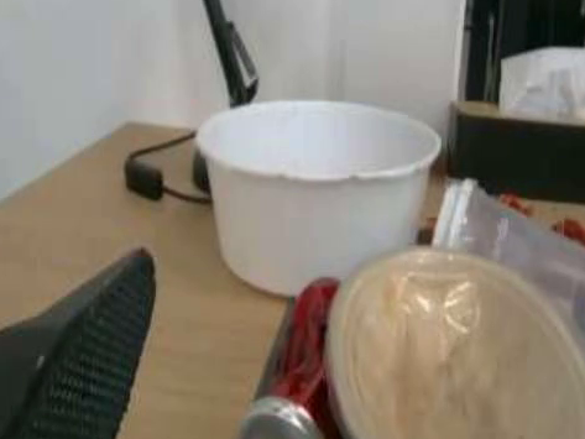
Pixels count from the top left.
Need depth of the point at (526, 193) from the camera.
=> 72.9 centimeters.
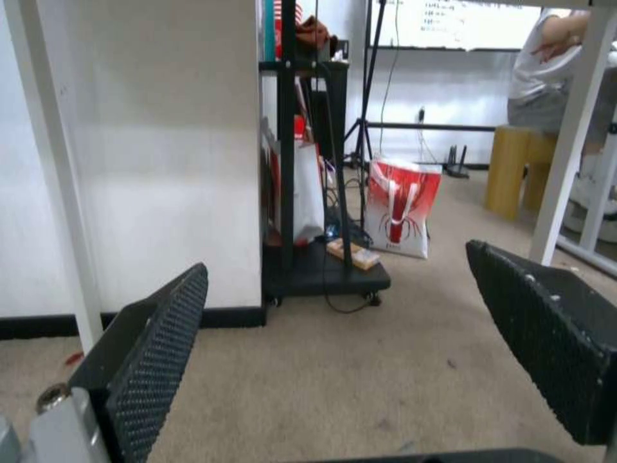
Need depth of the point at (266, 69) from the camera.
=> 90.2 centimeters.
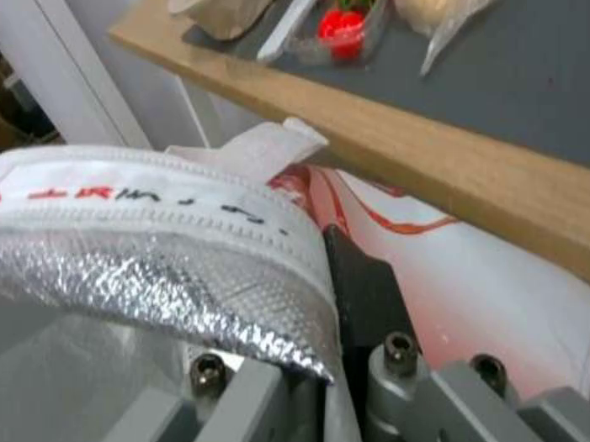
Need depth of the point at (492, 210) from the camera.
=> 23.3 centimeters.
